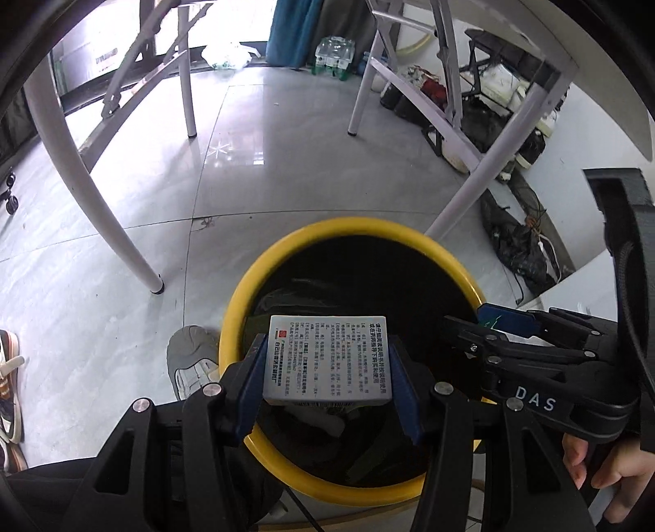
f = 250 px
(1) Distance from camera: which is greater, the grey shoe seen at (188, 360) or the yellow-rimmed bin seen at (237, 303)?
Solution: the grey shoe
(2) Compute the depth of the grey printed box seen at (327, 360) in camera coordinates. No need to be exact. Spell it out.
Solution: four inches
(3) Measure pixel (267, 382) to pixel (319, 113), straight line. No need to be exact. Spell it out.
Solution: thirty-five inches
